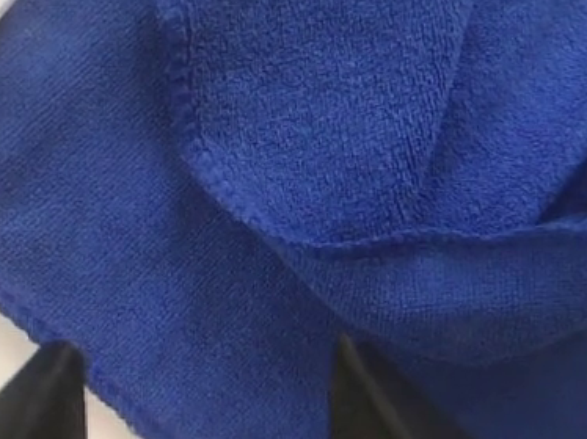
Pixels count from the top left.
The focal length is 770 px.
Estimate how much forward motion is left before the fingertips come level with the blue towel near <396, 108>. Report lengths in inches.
3.5
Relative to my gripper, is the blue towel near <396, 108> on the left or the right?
right
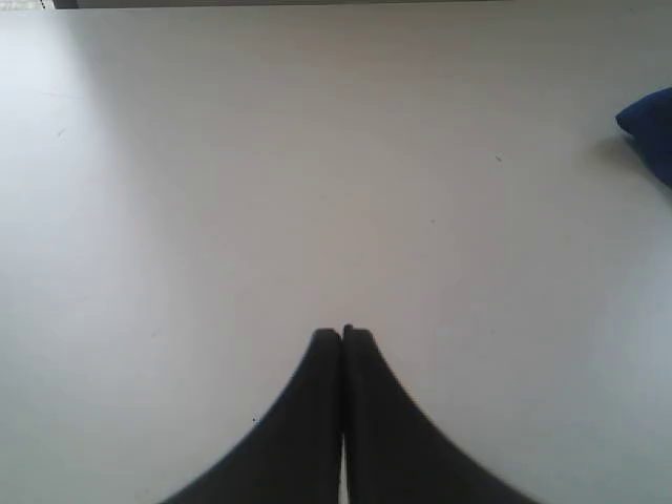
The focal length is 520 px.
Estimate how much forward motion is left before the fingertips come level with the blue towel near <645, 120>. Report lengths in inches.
12.0
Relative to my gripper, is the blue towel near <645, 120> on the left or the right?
right
